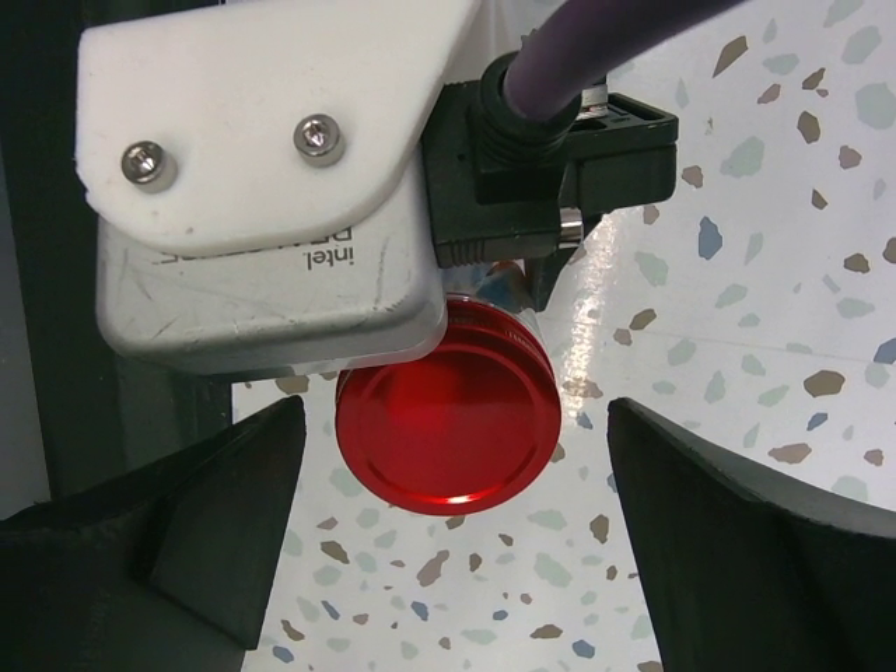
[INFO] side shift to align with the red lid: 0.2 cm to the left
